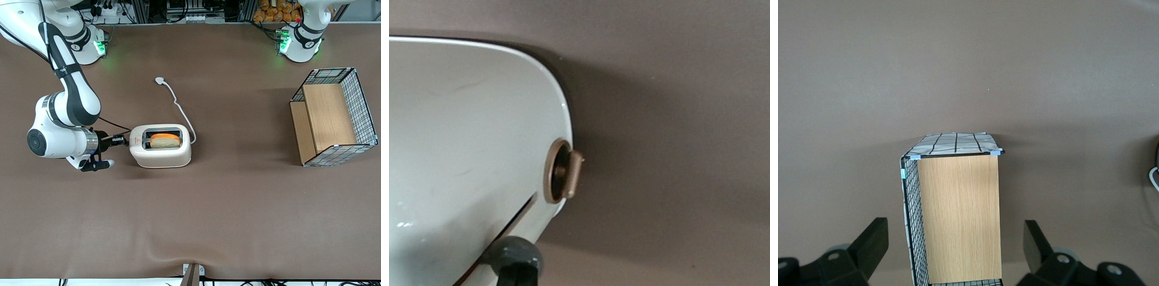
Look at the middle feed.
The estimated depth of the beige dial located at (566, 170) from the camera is 23.0 cm.
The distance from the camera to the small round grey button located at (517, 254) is 15.6 cm.
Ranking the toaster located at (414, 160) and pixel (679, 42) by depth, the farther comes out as pixel (679, 42).
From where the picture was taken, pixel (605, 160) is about 26.9 cm away.
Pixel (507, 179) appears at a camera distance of 17.8 cm.
